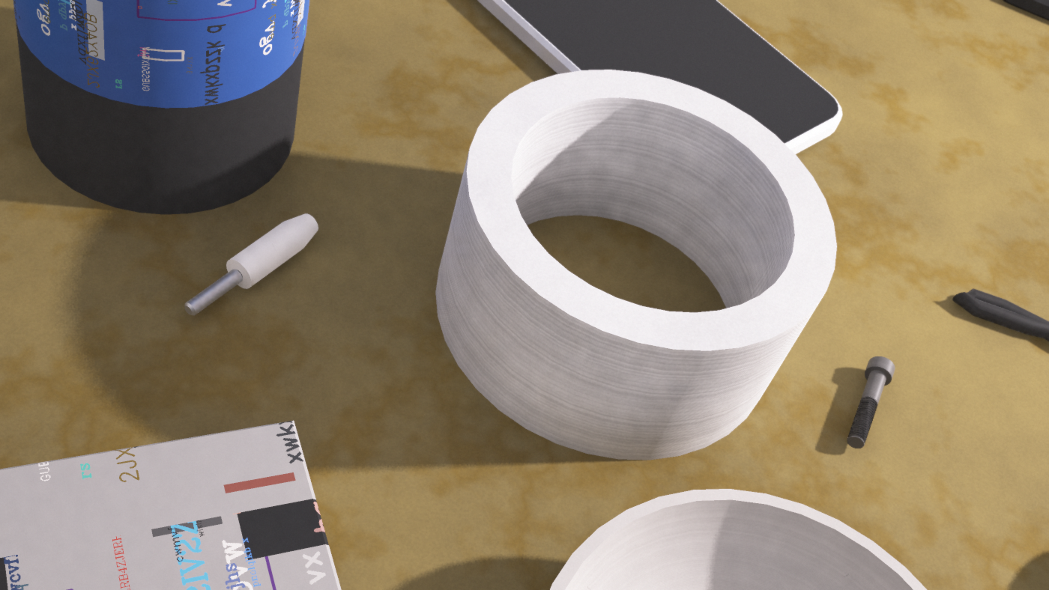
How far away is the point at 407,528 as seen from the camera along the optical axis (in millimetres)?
309

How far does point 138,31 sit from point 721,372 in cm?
16.2

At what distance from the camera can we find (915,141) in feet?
1.48

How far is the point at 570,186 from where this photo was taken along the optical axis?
0.38m

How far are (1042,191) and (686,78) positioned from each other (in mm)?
133

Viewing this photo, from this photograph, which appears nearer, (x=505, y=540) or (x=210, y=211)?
(x=505, y=540)

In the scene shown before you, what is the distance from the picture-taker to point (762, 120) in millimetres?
425

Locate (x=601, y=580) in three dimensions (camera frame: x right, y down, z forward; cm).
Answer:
(1.8, 6.5, 29.2)

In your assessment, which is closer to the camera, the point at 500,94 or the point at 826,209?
the point at 826,209

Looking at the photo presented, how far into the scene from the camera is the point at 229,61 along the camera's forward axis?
32.1cm

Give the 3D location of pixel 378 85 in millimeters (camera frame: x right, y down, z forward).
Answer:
(-47, -67, 408)

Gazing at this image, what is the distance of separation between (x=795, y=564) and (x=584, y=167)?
0.13 m

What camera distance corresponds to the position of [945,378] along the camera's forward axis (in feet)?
1.25

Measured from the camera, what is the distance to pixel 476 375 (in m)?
0.34

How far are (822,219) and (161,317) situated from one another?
17.5 cm

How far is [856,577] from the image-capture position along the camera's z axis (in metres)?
0.30

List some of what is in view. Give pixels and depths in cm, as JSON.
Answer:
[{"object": "plug", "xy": [258, 260], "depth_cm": 34.1}]

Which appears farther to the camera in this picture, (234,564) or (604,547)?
(604,547)
